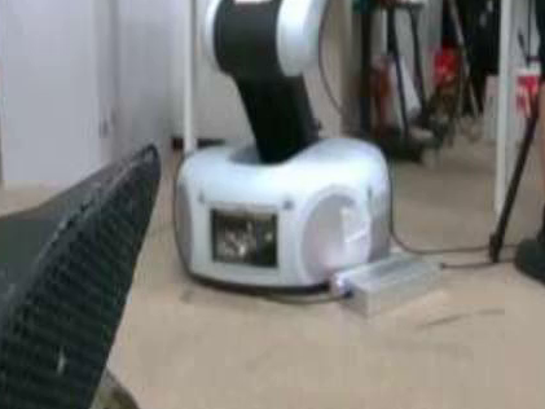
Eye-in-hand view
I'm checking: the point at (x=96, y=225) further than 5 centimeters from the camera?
yes
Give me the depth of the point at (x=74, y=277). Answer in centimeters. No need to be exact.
10 centimeters
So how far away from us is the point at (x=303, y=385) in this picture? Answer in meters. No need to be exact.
0.98 meters
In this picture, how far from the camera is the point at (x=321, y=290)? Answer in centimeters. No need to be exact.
128 centimeters
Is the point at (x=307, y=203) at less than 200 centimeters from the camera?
yes
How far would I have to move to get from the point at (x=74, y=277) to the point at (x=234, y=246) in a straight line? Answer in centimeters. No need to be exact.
120 centimeters
